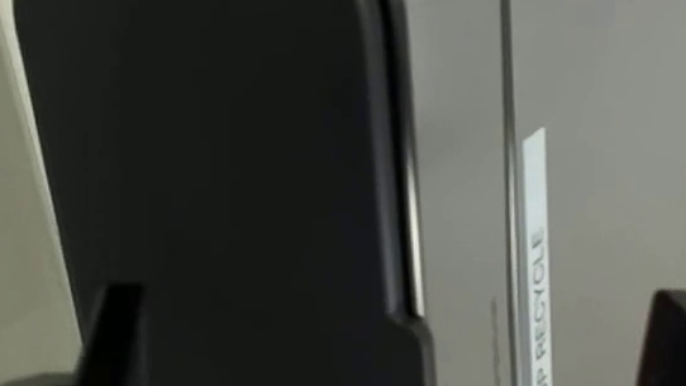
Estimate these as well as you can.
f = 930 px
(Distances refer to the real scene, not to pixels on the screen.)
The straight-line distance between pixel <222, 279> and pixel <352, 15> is 7.9 cm.
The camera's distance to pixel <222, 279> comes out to 23.1 cm.
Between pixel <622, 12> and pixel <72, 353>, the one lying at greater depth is pixel <72, 353>.
